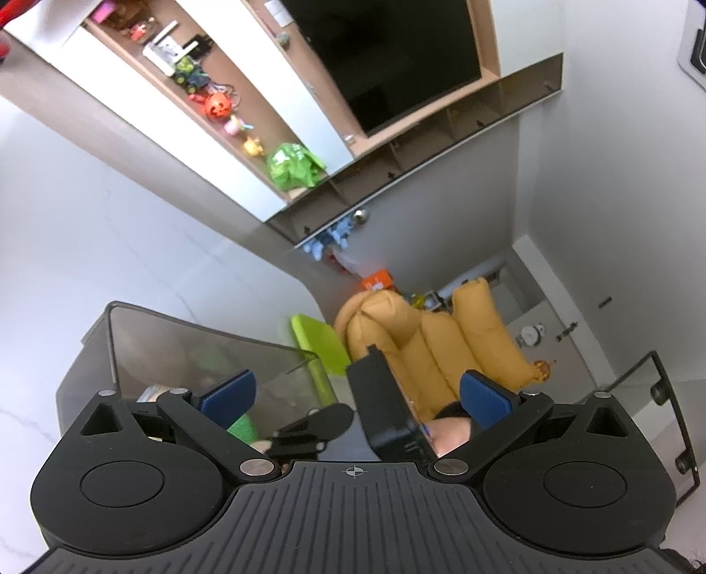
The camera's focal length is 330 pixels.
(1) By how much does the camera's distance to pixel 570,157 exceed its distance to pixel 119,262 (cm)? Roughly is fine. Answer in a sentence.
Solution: The distance from the camera to pixel 570,157 minus the distance to pixel 119,262 comes out to 206 cm.
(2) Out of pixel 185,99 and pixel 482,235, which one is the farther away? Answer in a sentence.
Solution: Checking pixel 185,99 against pixel 482,235, the farther from the camera turns out to be pixel 482,235.
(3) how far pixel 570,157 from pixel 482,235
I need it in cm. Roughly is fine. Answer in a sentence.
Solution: From pixel 570,157 to pixel 482,235 it is 165 cm.
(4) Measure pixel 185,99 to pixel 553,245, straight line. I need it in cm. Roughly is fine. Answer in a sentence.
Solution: The distance of pixel 185,99 from pixel 553,245 is about 435 cm.
